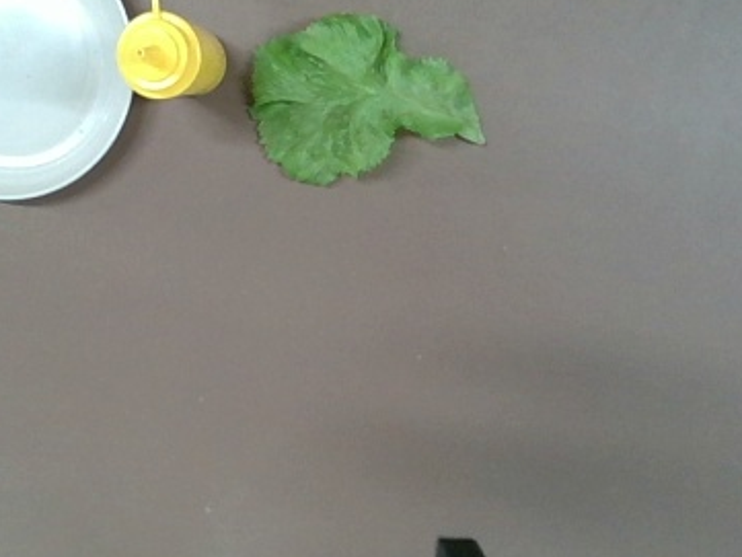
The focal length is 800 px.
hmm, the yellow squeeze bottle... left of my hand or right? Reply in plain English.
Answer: From what I can see, left.
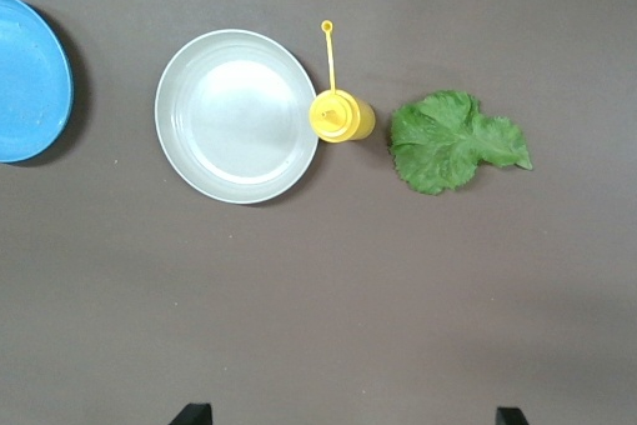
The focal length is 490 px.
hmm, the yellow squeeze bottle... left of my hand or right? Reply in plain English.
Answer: From what I can see, left.
